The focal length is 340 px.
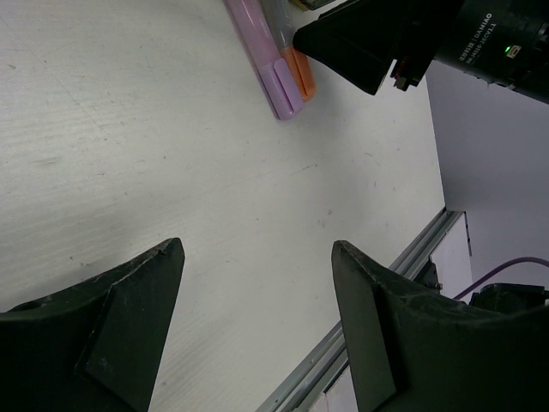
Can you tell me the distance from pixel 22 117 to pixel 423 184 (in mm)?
492

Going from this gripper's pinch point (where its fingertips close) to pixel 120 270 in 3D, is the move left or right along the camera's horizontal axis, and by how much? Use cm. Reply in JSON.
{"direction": "left", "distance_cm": 4.1}

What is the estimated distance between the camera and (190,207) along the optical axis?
216mm

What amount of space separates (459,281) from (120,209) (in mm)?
622

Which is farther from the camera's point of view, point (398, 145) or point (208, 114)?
point (398, 145)

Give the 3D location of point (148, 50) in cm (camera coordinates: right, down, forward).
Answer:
(-7.1, -9.5, 19.9)

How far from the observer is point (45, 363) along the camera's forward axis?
0.200 feet

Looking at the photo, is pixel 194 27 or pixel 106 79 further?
pixel 194 27

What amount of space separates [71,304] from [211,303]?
0.15 meters

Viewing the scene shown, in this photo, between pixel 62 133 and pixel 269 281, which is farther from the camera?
pixel 269 281

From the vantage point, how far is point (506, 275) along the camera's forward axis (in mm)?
626

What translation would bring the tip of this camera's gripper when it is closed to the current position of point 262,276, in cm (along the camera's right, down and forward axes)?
(0.1, 3.5, 11.0)

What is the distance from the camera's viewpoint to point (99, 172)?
17.8 cm

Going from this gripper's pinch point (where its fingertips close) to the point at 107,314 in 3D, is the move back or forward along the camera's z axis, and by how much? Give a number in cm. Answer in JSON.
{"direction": "back", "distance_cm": 6.6}

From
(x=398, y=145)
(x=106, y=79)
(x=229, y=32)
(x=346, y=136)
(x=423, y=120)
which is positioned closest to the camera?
(x=106, y=79)

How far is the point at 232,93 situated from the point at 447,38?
14.7 cm

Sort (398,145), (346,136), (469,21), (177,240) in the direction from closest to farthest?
1. (177,240)
2. (469,21)
3. (346,136)
4. (398,145)

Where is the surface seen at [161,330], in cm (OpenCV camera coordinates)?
(-3.9, 4.5, 12.4)

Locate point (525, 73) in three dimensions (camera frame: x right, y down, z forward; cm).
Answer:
(16.3, -8.6, 21.1)

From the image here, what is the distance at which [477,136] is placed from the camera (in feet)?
1.87

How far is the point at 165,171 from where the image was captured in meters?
0.20

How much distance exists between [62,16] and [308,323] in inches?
10.82

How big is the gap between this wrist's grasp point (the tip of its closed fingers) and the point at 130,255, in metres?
0.08

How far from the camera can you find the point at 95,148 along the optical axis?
176 millimetres

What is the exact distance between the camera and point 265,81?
26.2 cm

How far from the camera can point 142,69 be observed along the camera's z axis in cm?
19.6

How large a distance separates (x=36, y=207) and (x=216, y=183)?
107mm
